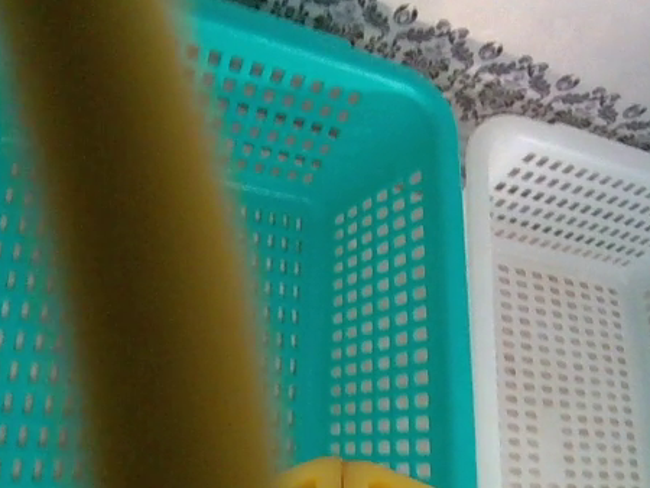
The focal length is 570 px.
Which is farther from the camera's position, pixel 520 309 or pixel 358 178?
pixel 520 309

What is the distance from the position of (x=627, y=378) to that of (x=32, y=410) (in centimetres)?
40.5

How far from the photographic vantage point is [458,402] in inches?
9.74

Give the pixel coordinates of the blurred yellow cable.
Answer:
(132, 292)

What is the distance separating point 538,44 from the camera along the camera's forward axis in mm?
341

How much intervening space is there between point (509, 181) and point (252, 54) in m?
0.178

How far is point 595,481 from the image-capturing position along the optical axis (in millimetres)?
381

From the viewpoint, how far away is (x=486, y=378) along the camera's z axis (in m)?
0.257

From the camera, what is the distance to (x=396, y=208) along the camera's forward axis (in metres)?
0.313

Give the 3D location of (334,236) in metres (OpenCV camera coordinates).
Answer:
(0.006, -0.005, 0.354)

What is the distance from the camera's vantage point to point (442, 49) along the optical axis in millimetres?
352

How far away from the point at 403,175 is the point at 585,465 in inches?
9.74

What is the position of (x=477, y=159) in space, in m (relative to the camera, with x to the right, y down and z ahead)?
(0.081, -0.044, 0.302)

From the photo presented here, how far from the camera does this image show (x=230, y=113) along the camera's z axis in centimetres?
31.1

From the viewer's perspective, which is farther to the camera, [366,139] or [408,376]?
[366,139]

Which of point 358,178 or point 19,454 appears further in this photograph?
point 358,178

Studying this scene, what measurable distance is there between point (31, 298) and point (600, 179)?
1.116ft

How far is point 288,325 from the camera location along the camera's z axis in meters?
0.335
